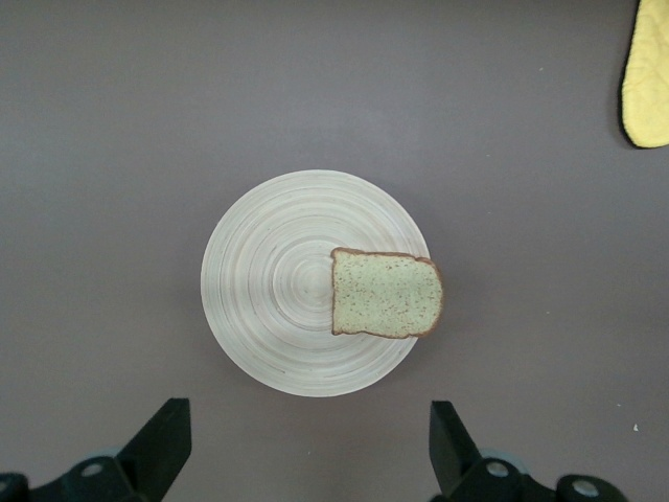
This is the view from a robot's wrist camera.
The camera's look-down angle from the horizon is 83°.
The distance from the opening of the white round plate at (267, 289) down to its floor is 1.2 inches.
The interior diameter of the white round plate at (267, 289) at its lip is 11.0 inches.
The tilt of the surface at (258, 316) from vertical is 76°.
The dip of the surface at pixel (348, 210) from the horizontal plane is 20°.
